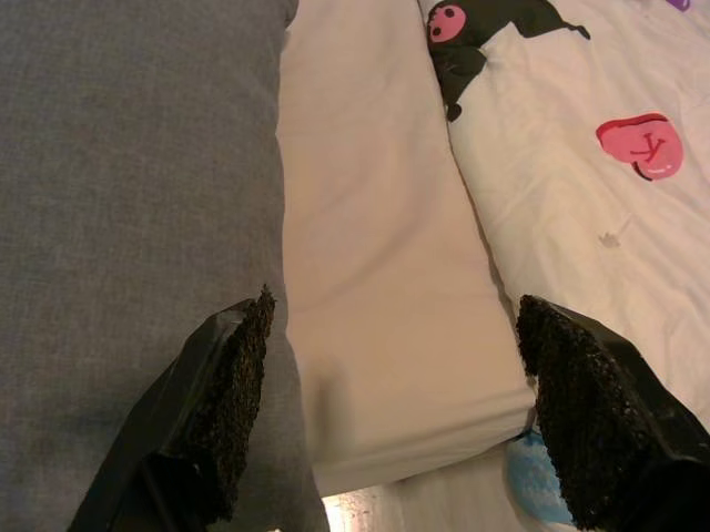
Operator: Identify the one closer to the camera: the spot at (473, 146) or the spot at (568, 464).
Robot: spot at (568, 464)
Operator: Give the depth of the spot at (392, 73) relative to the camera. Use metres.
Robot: 0.423
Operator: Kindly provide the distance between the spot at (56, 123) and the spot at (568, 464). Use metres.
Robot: 0.237
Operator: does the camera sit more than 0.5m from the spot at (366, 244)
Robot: No.
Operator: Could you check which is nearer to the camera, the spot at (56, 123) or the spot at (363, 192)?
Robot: spot at (56, 123)
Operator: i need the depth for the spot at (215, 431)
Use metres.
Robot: 0.074
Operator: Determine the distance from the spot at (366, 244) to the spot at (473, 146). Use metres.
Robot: 0.132
